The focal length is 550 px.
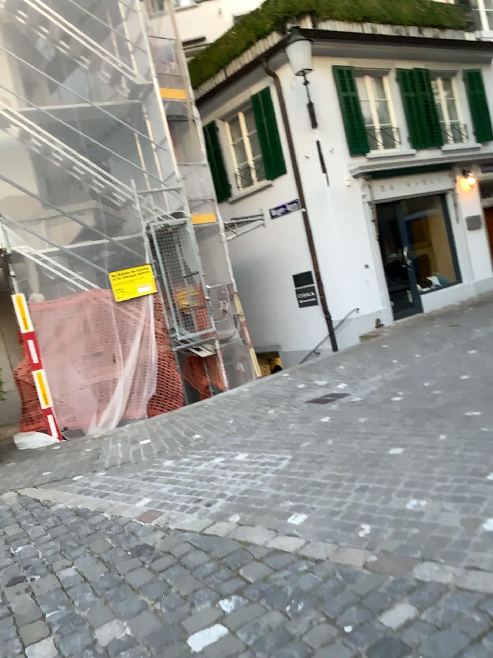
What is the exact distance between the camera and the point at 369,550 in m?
2.67

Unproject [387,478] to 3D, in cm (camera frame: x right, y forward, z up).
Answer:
(90, 345, -99)

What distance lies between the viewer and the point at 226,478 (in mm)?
4152

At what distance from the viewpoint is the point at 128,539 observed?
3.44m

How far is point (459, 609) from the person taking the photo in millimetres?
2094

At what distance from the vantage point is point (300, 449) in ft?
14.5

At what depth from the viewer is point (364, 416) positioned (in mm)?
4906

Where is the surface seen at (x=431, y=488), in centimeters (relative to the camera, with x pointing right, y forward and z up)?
(108, 316, -96)

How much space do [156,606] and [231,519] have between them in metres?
0.89

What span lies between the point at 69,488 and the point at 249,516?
216 centimetres

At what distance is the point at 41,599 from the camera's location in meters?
2.88

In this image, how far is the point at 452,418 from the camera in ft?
14.2

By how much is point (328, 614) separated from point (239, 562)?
2.30 feet

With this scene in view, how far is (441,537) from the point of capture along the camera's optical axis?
262 centimetres

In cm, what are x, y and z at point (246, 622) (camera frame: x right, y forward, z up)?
(1, 232, -128)
